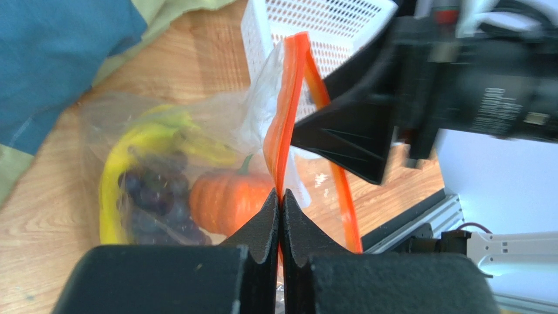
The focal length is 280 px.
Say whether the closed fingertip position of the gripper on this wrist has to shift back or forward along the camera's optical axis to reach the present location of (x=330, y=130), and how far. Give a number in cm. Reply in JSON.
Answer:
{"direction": "forward", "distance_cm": 4.0}

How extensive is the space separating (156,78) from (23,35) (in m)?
0.160

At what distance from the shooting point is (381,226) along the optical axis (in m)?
0.573

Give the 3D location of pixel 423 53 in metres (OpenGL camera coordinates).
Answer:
(0.061, 0.046, -0.122)

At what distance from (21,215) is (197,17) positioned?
0.305 metres

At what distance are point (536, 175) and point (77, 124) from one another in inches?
34.85

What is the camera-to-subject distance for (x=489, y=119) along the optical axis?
150mm

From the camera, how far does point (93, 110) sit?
0.297 metres

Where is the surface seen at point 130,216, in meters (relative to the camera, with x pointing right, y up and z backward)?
(-0.139, -0.051, -0.257)

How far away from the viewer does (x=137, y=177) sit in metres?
0.259

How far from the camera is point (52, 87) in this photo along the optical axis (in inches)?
8.81

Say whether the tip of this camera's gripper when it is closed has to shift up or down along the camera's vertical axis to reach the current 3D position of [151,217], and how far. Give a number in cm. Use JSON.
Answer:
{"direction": "down", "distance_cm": 3.4}

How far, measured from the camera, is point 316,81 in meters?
0.213

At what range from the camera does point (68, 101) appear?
0.843ft

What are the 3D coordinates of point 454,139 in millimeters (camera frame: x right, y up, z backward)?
(460, 55, -753)

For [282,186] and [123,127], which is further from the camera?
[123,127]

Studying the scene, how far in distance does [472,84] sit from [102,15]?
10.41 inches

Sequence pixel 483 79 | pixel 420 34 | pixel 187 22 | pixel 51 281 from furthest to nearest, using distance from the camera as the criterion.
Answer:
pixel 187 22 > pixel 51 281 > pixel 483 79 > pixel 420 34

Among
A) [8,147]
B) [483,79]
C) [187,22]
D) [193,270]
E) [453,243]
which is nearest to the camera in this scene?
[193,270]

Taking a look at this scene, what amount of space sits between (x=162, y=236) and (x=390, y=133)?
0.697ft

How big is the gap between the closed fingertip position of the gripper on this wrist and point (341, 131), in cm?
6.6

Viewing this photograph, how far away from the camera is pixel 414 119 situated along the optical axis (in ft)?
0.483

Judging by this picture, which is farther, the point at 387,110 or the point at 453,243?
the point at 453,243

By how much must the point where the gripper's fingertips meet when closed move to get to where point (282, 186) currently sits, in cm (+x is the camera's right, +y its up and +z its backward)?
(0.1, 0.6, 1.5)

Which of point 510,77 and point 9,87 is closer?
point 510,77

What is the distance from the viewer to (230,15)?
1.391ft

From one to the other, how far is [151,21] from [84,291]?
317 millimetres
